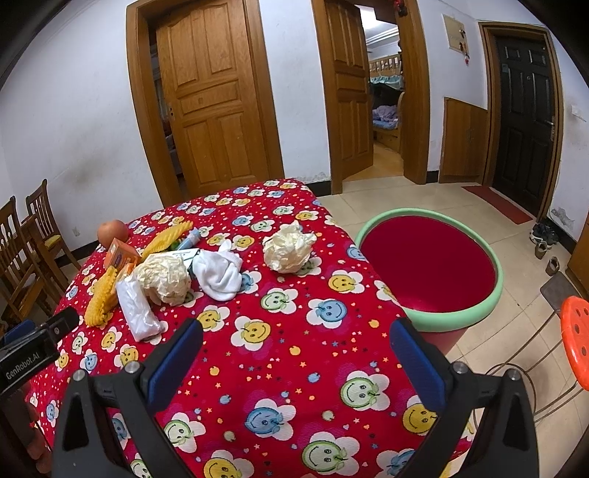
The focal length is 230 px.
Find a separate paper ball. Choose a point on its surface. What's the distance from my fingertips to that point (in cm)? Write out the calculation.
Where the fingertips would meet: at (296, 317), depth ≈ 12.9 cm
Separate paper ball: at (289, 246), depth ≈ 23.8 cm
Ahead = object depth − fingertip depth = 23.8 − 12.9 = 10.9 cm
Right of the fingertips ≈ -0.7 cm
Down from the fingertips ≈ -4.6 cm
Total distance = √(ahead² + right² + down²) = √(10.9² + (-0.7)² + (-4.6)²) = 11.9 cm
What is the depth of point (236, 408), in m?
0.14
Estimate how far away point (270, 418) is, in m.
0.13
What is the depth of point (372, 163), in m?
2.33
